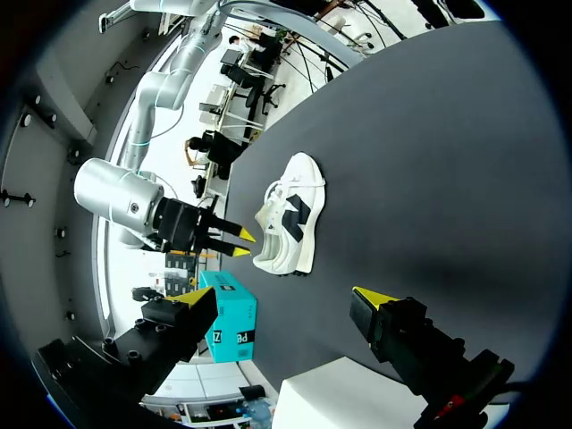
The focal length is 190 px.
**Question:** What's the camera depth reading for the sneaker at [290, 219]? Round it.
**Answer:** Estimated at 39 cm.

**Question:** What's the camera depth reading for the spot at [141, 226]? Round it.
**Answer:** Estimated at 24 cm.

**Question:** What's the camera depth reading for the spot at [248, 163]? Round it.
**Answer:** Estimated at 93 cm.

